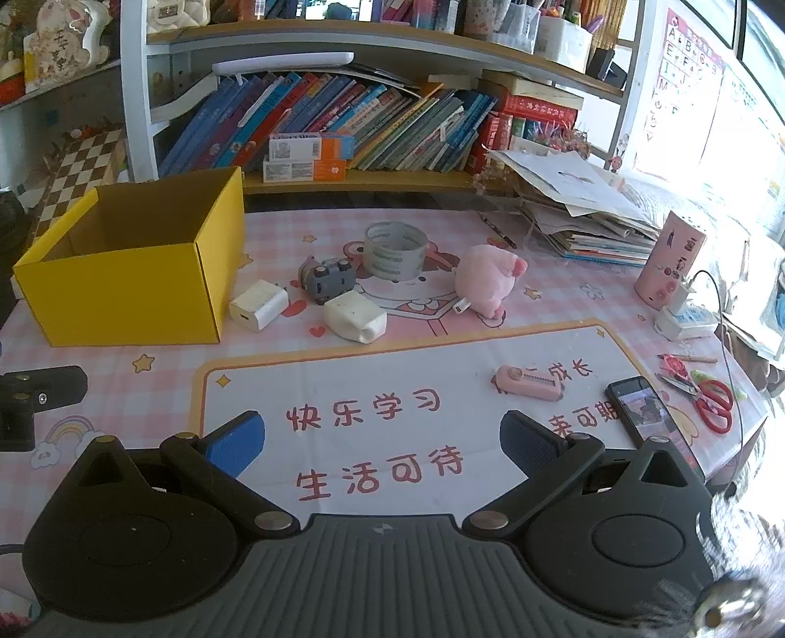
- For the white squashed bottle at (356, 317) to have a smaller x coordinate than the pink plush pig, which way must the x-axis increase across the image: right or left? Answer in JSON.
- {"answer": "right"}
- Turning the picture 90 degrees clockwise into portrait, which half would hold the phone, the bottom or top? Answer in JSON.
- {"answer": "bottom"}
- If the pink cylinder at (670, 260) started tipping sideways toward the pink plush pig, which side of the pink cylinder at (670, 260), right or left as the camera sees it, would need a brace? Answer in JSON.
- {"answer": "left"}
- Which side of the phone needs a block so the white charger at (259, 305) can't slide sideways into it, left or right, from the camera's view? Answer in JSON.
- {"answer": "left"}
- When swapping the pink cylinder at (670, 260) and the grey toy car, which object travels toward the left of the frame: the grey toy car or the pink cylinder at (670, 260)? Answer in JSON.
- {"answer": "the pink cylinder"}
